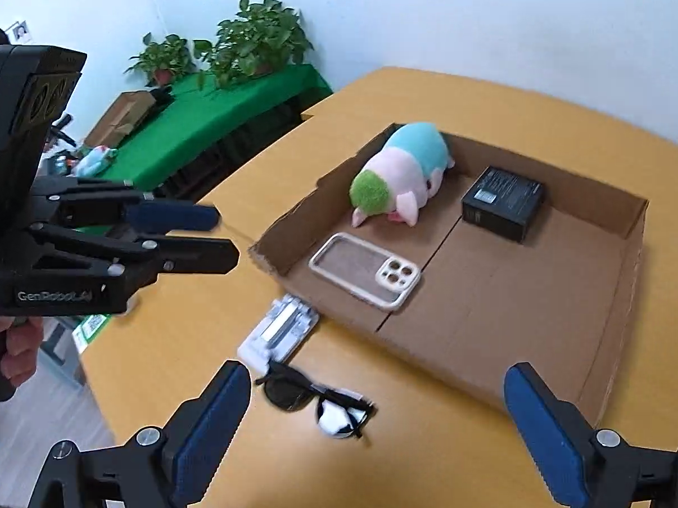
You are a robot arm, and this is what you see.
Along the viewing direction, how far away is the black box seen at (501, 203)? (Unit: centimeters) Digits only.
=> 45.5
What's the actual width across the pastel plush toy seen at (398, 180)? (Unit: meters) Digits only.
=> 0.099
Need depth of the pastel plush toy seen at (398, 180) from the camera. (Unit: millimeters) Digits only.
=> 459
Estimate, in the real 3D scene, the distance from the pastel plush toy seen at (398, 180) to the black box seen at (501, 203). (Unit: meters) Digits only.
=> 0.148
